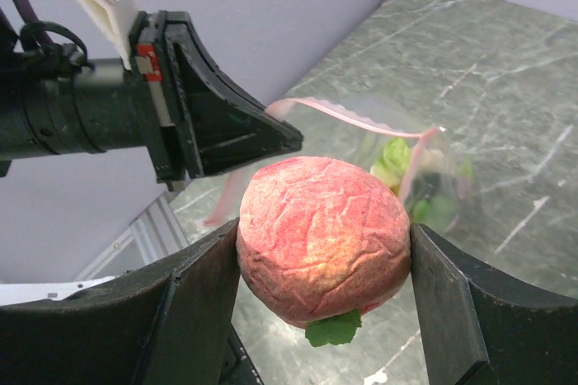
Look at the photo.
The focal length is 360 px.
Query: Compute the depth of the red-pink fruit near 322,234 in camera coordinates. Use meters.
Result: That's 0.122 m.
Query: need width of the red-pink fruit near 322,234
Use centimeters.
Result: Around 6.5 cm, I'd say.
